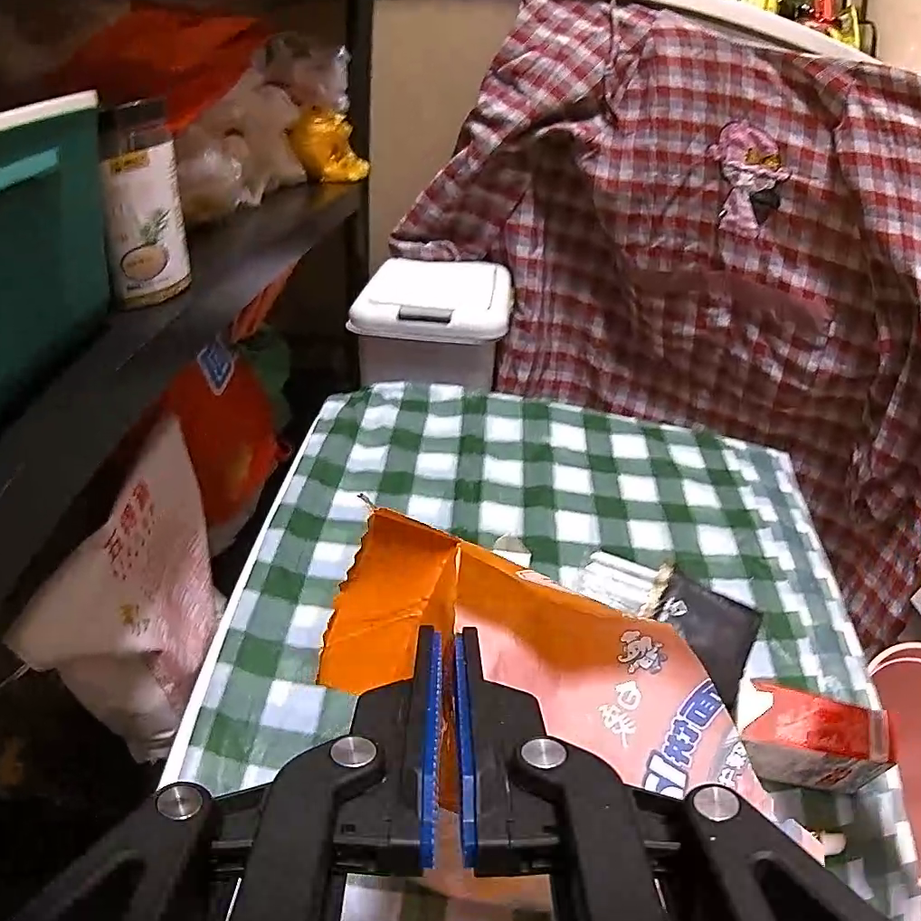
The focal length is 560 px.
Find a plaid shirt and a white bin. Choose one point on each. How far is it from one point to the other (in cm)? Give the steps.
Plaid shirt: pixel (798, 254), depth ≈ 56.2 cm
White bin: pixel (426, 320), depth ≈ 62.9 cm
Offset across the image ≈ 48.7 cm
Depth offset = 62.9 − 56.2 = 6.7 cm
Total distance = √(offset across the image² + depth offset²) = √(48.7² + 6.7²) = 49.2 cm
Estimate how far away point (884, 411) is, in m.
0.528
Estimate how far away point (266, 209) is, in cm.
55.5
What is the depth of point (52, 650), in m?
0.297
